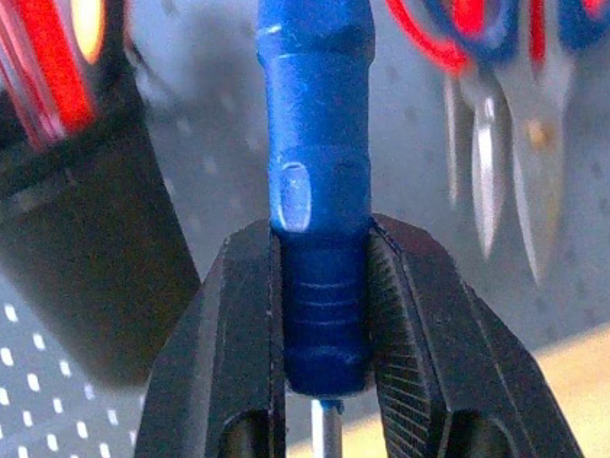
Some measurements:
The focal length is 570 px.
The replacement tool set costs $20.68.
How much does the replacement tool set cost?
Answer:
$20.68
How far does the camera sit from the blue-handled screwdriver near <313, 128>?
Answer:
about 3.5 inches
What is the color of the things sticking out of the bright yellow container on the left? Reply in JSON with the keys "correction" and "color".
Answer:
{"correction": "The container on the left is black, not bright yellow.", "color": "mostly red, with some orange-yellow"}
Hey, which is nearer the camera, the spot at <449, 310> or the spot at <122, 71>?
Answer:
the spot at <449, 310>
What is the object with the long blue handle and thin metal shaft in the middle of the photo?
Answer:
It is a screwdriver.
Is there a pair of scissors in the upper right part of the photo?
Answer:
Yes, a pair of scissors is in the upper right part of the photo.
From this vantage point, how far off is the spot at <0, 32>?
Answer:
about 6.6 inches
